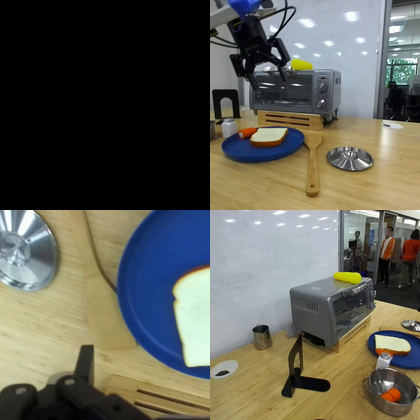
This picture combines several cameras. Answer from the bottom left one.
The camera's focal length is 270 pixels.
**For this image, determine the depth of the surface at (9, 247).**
37.2 centimeters

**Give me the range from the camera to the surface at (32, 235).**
35.3 centimeters

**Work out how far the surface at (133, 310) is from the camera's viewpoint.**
36.5 centimeters

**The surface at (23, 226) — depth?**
35.1 centimeters

